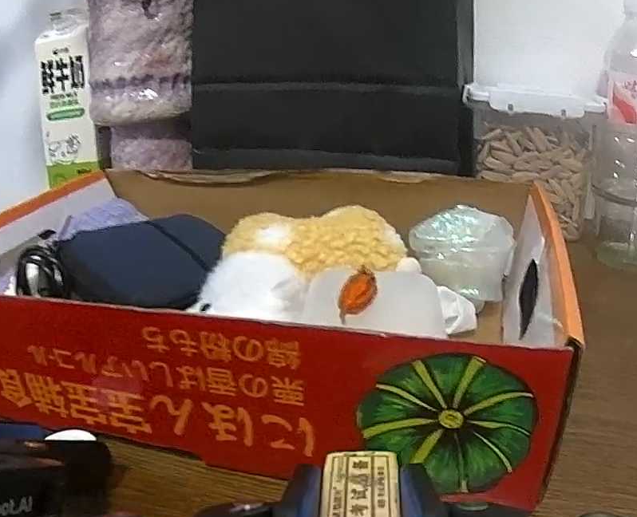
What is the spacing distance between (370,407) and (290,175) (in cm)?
25.2

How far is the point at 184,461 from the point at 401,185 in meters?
0.239

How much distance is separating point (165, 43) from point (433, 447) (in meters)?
0.504

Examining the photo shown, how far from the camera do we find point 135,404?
223 mm

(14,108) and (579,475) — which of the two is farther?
(14,108)

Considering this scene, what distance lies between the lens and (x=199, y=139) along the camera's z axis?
56.9cm

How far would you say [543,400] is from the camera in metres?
0.175

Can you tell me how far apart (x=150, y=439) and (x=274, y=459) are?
5.6 cm

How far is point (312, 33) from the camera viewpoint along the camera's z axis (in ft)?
1.651

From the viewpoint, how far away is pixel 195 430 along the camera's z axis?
0.220 meters

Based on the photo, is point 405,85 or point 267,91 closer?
point 405,85

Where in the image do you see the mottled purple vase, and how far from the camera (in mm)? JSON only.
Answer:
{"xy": [140, 56], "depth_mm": 554}

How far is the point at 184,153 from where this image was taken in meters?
0.624

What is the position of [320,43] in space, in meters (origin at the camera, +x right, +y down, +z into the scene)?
(0.000, -0.191, 0.504)

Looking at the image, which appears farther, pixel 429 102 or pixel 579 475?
pixel 429 102

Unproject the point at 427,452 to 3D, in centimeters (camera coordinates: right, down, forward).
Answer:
(3.7, 6.6, 19.4)

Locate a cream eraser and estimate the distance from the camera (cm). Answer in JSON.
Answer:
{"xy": [360, 503], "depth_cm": 11.0}

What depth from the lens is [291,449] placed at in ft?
0.689

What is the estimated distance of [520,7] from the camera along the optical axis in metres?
0.530

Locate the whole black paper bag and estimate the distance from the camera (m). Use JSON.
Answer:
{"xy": [330, 32], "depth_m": 0.497}
